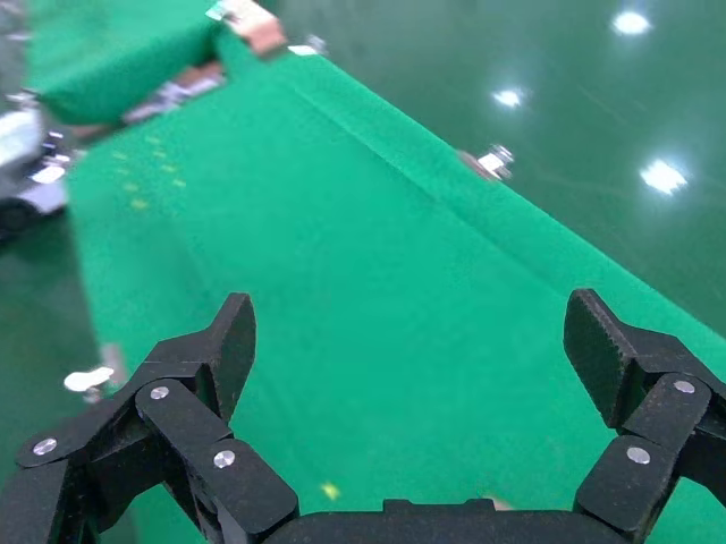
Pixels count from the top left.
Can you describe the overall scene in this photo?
A black two-fingered gripper is held open above a bright green, felt-like surface. Around it is a glossy dark green floor with bright light reflections, and some blurry metallic and grey items sit near the edges. The surface has a few small yellowish marks on it.
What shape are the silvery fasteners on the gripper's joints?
Round
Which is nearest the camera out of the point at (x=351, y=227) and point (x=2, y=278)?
the point at (x=351, y=227)
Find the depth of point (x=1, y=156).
64 inches
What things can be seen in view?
A black gripper, green felt-like material, a shiny floor with light reflections, and some blurry grey and metallic items.
